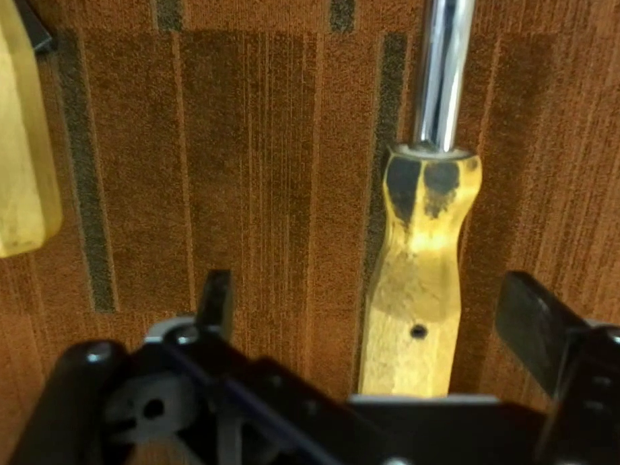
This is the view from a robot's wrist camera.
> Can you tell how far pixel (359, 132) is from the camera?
1.03 metres
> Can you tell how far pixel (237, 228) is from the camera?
1.07 metres
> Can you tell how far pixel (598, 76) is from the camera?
1.05 metres
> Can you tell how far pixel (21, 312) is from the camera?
1.09 metres
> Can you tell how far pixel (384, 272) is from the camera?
0.18 metres
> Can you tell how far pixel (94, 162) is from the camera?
0.97 metres
